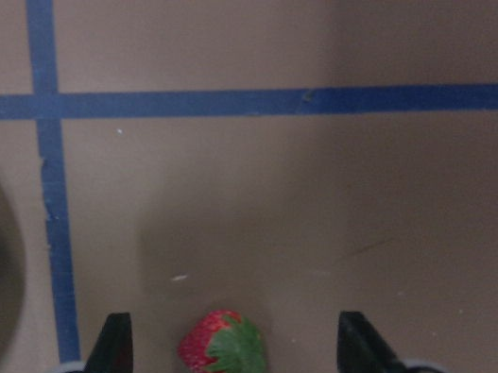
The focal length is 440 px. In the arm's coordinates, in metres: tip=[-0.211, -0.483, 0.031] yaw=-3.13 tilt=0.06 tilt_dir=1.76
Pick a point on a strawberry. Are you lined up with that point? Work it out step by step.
Strawberry: pixel (221, 349)
Where the gripper would land: (230, 293)
Gap right in the image: about -0.004 m
Gap up in the image: about -0.022 m
Image right, in the arm's axes = (cos(yaw), sin(yaw)) = (cos(-3.13), sin(-3.13)) = (-1.000, -0.012)
Image up, in the arm's axes = (-sin(yaw), cos(yaw)) = (0.012, -1.000)
Move = gap right * image right + gap up * image up = -0.004 * (-1.000, -0.012) + (-0.022) * (0.012, -1.000) = (0.004, 0.022) m
Goal = tip + move = (-0.211, -0.483) + (0.004, 0.022) = (-0.207, -0.461) m
Length of the move = sqrt(0.004^2 + 0.022^2) = 0.022 m
Lined up (within 0.02 m)? 0.022 >= 0.02, so no
